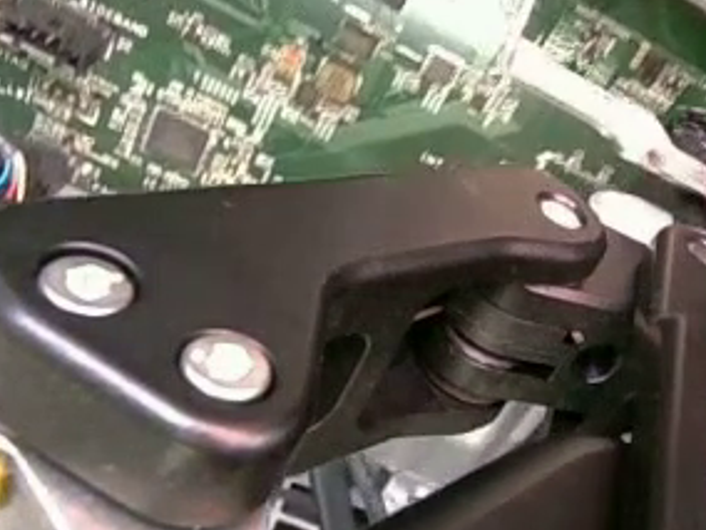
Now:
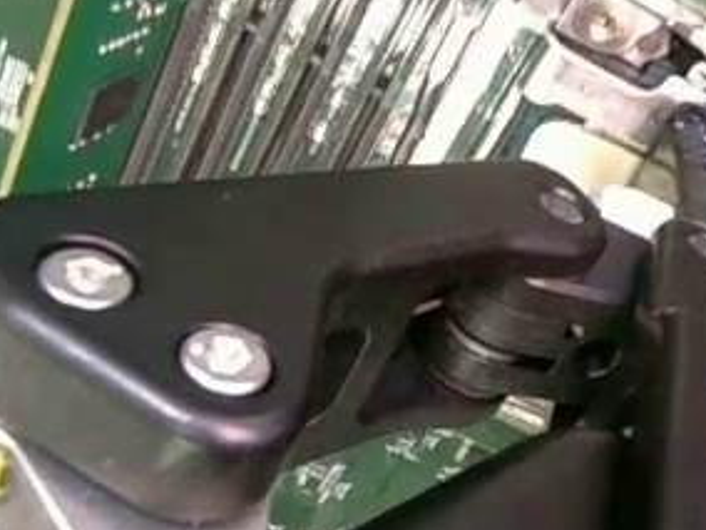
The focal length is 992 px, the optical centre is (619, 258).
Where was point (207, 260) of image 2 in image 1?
on the gripper
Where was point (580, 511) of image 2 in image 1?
on the gripper
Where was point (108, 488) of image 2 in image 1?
on the gripper
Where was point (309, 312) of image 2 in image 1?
on the gripper
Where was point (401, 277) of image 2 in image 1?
on the gripper
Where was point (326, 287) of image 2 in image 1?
on the gripper
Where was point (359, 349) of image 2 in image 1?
on the gripper
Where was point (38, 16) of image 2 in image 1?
out of view
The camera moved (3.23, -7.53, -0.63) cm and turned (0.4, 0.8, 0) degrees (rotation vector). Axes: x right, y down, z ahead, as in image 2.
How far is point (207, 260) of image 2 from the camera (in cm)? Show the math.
Same point in image 1: it moves with the camera, so can't triangulate
Depth by eye ≈ 7.8 cm
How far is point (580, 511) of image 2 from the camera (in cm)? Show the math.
Same point in image 1: it moves with the camera, so can't triangulate
Depth by eye ≈ 7.9 cm
